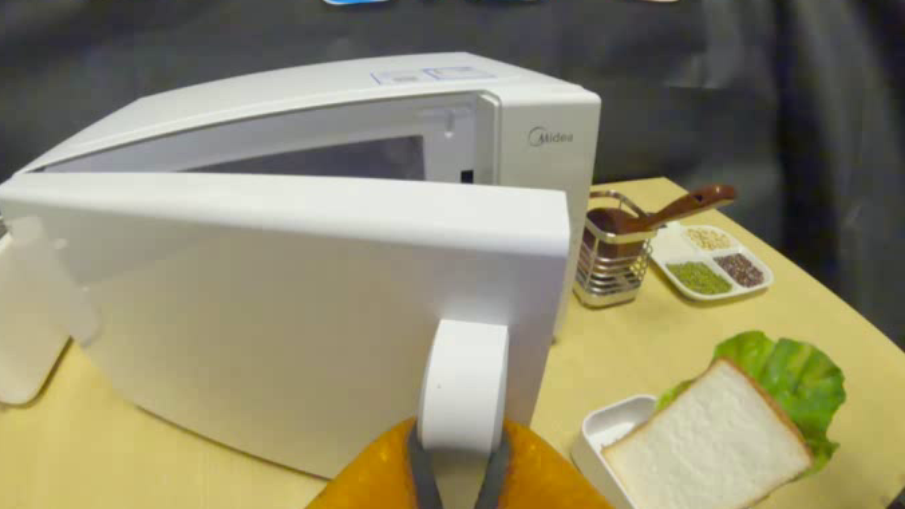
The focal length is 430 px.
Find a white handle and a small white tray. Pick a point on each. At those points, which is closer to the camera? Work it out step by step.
White handle: pixel (463, 386), depth ≈ 11.9 cm
Small white tray: pixel (605, 422), depth ≈ 29.8 cm
Compare the depths: 11.9 < 29.8
Closer to the camera: white handle
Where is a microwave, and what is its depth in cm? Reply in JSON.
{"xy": [429, 114], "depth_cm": 27.0}
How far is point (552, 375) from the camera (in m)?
0.381
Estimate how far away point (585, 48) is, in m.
0.651
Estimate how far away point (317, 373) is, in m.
0.174
